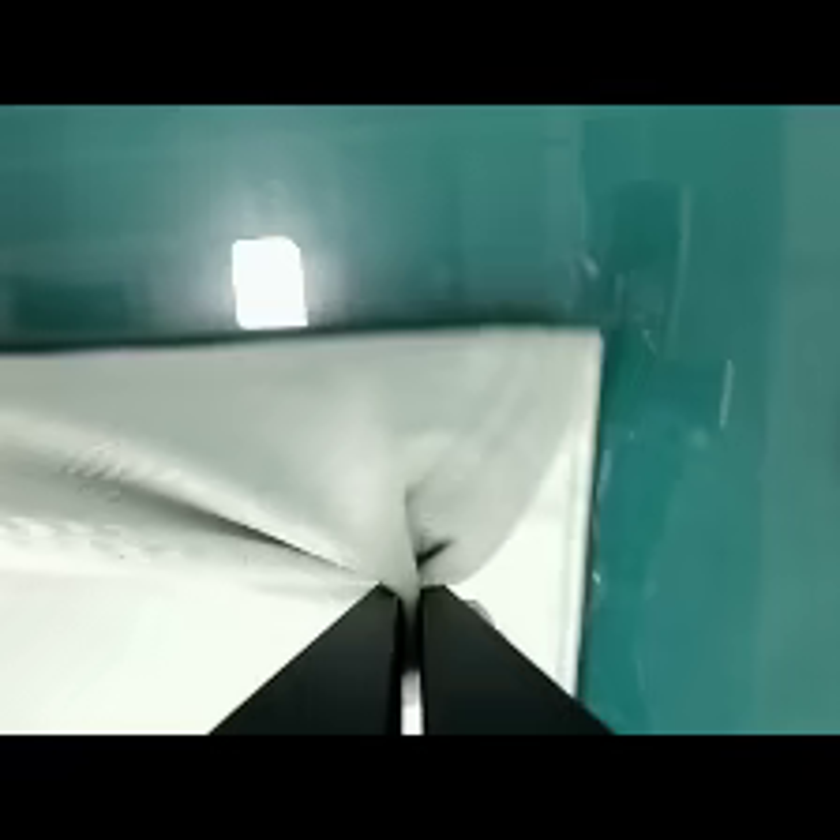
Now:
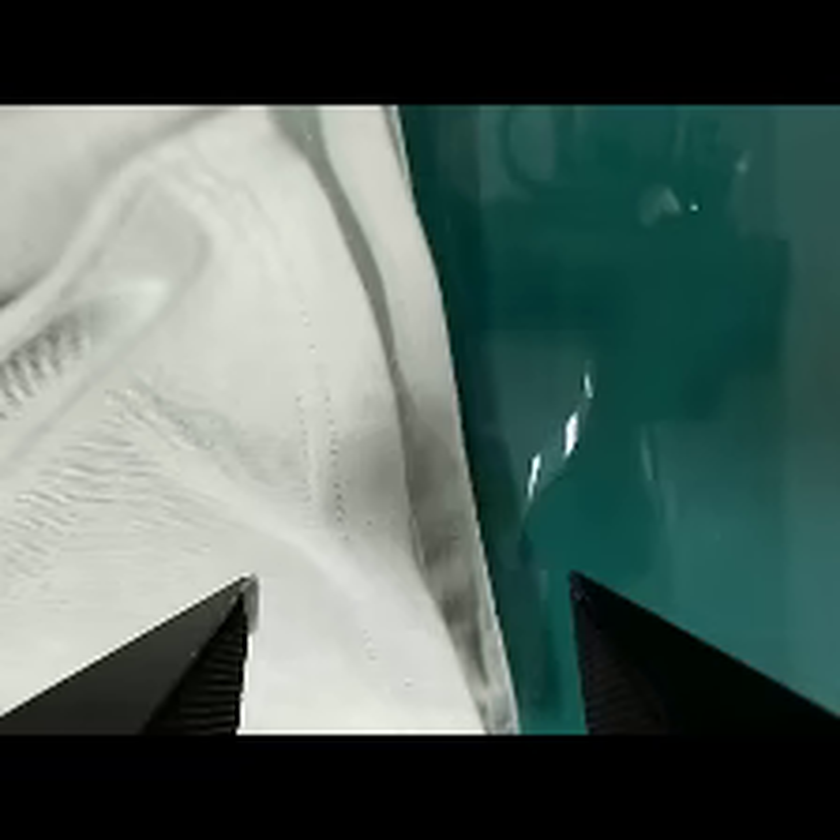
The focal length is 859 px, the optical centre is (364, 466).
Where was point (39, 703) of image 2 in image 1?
on the gripper
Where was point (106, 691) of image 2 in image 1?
on the gripper
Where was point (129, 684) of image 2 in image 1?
on the gripper
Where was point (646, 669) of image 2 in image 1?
on the gripper
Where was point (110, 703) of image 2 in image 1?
on the gripper
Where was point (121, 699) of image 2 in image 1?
on the gripper
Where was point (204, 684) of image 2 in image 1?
on the gripper
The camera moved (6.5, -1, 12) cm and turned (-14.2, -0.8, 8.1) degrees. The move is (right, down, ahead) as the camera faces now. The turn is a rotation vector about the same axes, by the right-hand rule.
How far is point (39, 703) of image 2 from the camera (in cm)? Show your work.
Same point in image 1: it moves with the camera, so can't triangulate
Depth: about 11.5 cm
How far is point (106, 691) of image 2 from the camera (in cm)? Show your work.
Same point in image 1: it moves with the camera, so can't triangulate
Depth: about 11.8 cm
